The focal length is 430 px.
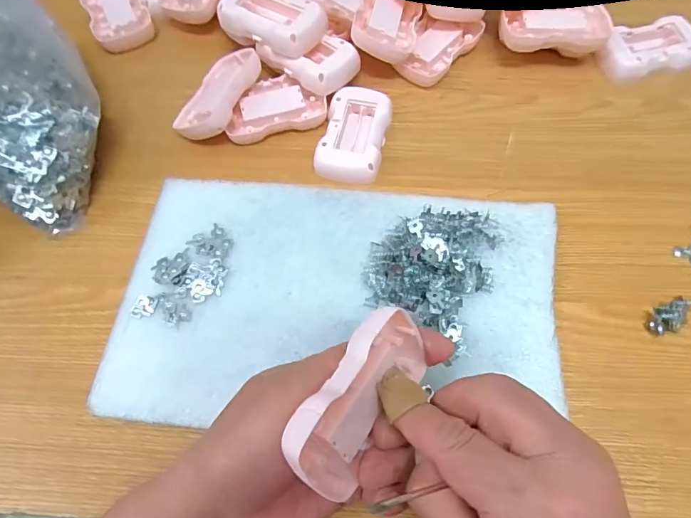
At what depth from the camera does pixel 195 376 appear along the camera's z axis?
28.2 centimetres

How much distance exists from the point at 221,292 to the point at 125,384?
0.09 meters

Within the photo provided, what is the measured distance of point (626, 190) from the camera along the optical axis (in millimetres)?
343

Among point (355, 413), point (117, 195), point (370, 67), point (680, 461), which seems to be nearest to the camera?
point (355, 413)

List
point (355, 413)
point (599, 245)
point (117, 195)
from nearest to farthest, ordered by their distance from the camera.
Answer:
point (355, 413) < point (599, 245) < point (117, 195)

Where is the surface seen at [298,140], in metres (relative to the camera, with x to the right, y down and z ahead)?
(-0.039, -0.099, 0.375)

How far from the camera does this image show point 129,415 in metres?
0.28

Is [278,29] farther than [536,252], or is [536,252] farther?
[278,29]

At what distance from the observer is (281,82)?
391mm

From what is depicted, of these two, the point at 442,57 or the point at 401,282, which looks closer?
the point at 401,282

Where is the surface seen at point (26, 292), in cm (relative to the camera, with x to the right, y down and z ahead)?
(-24.1, 2.7, 32.9)

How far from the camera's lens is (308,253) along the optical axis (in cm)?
32.1

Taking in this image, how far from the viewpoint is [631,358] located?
283mm

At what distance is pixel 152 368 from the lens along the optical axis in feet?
0.94

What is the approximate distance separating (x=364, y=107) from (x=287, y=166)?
8.2 cm

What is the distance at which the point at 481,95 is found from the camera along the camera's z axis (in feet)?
1.30

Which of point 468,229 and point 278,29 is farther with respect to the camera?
point 278,29

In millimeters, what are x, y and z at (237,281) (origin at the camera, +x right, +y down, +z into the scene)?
(-78, 17, 313)

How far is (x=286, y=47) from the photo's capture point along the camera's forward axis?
1.212 ft

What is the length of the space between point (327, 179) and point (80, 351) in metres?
0.22

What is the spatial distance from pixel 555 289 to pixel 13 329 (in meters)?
0.40

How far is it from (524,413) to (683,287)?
225 mm

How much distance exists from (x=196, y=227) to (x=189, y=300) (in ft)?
0.19
